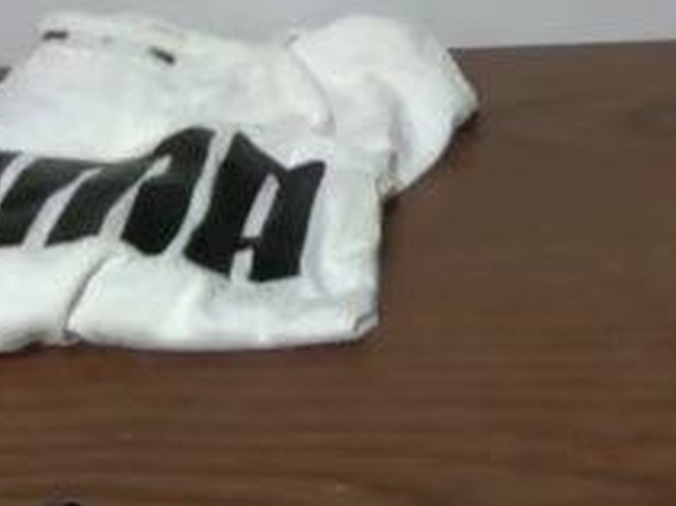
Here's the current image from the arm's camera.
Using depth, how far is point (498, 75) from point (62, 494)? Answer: They're about 0.325 meters apart.
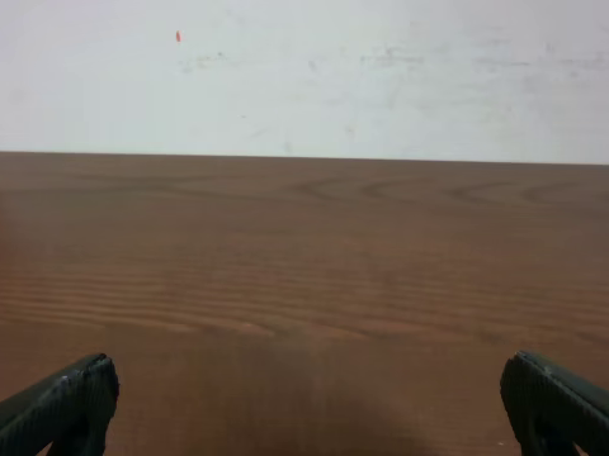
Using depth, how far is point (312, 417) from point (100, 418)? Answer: They're about 0.196 meters apart.
